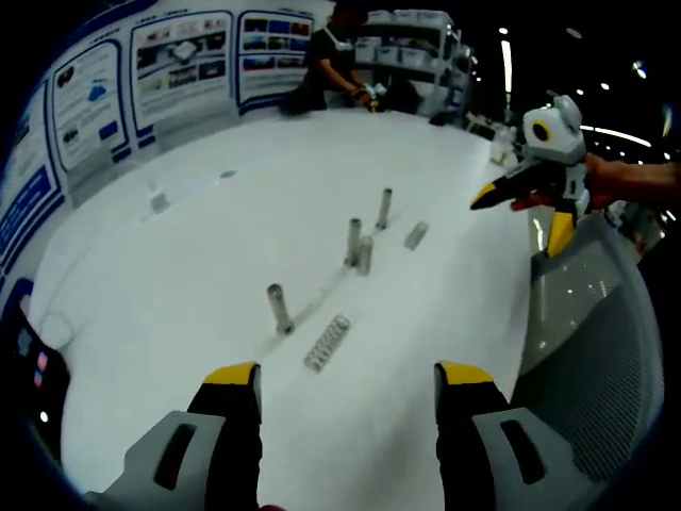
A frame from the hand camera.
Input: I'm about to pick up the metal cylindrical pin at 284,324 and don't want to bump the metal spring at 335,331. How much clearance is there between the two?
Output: Around 2.4 cm.
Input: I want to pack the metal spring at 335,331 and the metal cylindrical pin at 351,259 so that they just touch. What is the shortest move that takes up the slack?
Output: Around 6.6 cm.
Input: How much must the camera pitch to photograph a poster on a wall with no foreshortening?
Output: Around 44 degrees.
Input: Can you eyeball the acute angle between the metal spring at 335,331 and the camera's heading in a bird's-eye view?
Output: Around 28 degrees.
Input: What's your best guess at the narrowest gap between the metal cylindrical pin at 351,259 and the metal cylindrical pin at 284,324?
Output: Around 9.3 cm.
